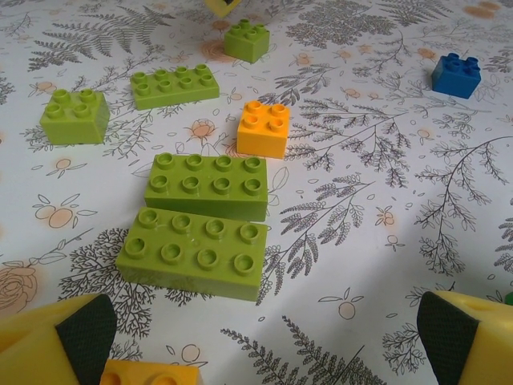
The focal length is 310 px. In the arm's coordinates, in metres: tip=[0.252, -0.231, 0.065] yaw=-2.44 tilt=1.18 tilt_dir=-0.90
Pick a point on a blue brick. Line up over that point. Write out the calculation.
Blue brick: pixel (456, 74)
Going straight down, the gripper lands at: (256, 354)
Error right in the picture: about 0.169 m
Error up in the picture: about 0.213 m
Picture right, in the arm's axes = (cos(yaw), sin(yaw)) = (cos(-2.44), sin(-2.44)) = (-0.764, -0.645)
Picture up, in the arm's axes = (-sin(yaw), cos(yaw)) = (0.645, -0.764)
Move = error right * picture right + error up * picture up = 0.169 * (-0.764, -0.645) + 0.213 * (0.645, -0.764) = (0.008, -0.272) m
New position = tip + move = (0.252, -0.231) + (0.008, -0.272) = (0.260, -0.503) m
Distance to move = sqrt(0.008^2 + (-0.272)^2) = 0.272 m
Lined up to begin with (within 0.02 m)? 0.272 >= 0.02, so no
